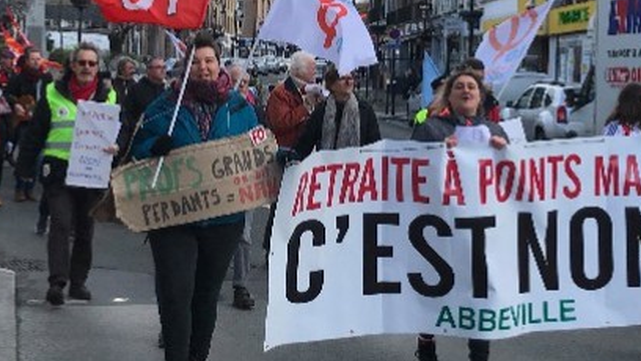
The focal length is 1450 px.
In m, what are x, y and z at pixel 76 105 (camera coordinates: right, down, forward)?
(-1.73, -0.53, 10.26)

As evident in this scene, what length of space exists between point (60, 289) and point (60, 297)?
0.20 ft

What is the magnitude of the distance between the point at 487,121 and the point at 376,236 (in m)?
0.95

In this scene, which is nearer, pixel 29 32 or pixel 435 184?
pixel 435 184

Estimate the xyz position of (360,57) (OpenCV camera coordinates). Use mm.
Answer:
(305, -940, 11038)

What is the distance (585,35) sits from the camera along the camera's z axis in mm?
45075

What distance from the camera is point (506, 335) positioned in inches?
298

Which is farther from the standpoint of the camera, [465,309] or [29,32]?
[29,32]

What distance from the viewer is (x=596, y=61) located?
1960 centimetres

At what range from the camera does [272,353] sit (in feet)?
28.1

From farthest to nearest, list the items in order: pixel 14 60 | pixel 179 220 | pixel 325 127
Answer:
pixel 14 60 → pixel 325 127 → pixel 179 220

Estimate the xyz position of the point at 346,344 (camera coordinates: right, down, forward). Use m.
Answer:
(0.16, 1.00, 8.87)

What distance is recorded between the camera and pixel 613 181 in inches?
316

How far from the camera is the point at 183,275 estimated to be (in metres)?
7.08

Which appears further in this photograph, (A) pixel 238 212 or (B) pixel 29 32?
(B) pixel 29 32

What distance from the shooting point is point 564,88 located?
30518mm

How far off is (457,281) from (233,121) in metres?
1.45

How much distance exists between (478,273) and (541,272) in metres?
0.39

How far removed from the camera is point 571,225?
7893 millimetres

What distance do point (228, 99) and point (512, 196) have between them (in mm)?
1624

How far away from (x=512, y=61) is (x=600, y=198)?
209 inches

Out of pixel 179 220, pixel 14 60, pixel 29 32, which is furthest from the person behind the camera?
pixel 29 32

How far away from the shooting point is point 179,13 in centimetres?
791
